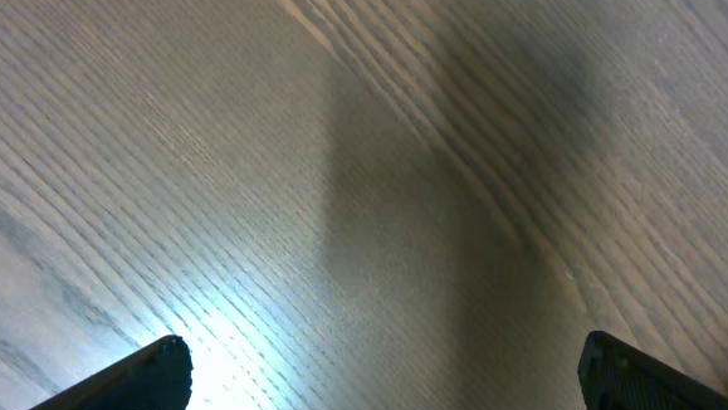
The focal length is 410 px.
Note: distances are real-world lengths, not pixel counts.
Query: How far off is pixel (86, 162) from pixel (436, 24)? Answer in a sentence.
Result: The real-world distance between pixel (436, 24) and pixel (86, 162) is approximately 21.6 centimeters.
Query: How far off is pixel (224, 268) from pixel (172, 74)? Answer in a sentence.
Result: The real-world distance between pixel (172, 74) and pixel (224, 268) is approximately 11.2 centimeters.
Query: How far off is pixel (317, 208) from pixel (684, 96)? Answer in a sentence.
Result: The real-world distance between pixel (684, 96) and pixel (317, 208) is approximately 25.5 centimeters.
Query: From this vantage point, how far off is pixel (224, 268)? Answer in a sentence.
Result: The scene depth at pixel (224, 268) is 22.7 centimeters.
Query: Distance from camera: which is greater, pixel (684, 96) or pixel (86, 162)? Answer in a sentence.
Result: Of the two, pixel (684, 96) and pixel (86, 162), the farther is pixel (684, 96).
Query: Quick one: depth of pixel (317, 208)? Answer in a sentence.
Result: Pixel (317, 208) appears at a camera distance of 23.5 centimeters.
